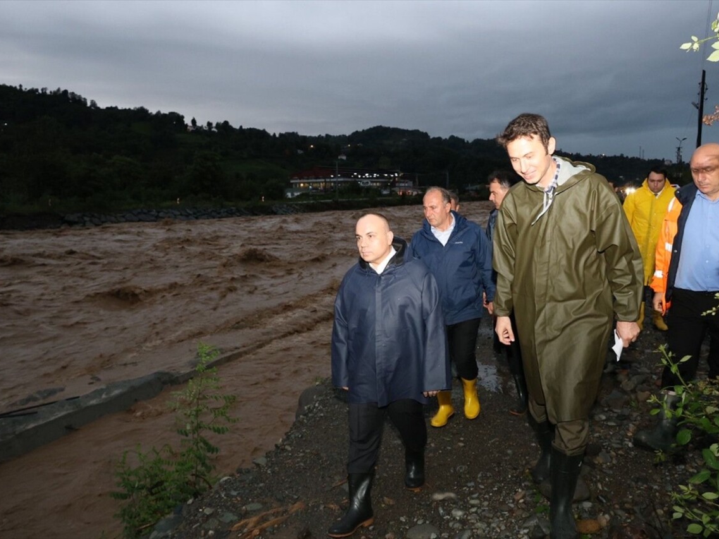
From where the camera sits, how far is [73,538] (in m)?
4.73

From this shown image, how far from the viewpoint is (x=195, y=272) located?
1746cm

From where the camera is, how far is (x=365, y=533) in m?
3.22

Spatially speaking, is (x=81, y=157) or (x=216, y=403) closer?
(x=216, y=403)

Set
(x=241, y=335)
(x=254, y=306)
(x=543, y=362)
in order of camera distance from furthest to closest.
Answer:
(x=254, y=306) > (x=241, y=335) > (x=543, y=362)

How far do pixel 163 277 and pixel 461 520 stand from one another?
50.4 feet

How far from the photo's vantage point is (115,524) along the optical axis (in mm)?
4781

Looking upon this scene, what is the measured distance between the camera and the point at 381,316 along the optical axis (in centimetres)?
314

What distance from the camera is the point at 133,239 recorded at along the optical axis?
960 inches

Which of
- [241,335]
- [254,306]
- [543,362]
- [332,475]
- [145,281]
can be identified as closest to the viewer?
[543,362]

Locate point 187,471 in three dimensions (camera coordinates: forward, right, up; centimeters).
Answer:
(422, -144, -169)

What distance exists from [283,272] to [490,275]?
1439 centimetres

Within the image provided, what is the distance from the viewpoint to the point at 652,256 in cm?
581

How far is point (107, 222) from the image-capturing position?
30.8m

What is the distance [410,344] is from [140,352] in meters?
8.37

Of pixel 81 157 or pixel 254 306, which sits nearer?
pixel 254 306

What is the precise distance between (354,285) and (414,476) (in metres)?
1.48

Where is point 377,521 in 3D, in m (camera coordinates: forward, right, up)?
(3.33, 0.12, -1.68)

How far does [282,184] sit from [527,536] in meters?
62.3

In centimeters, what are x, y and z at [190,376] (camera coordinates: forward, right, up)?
(786, -265, -168)

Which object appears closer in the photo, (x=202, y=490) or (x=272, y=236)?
(x=202, y=490)

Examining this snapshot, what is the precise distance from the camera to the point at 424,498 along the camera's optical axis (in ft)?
11.5

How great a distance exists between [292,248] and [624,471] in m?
21.0
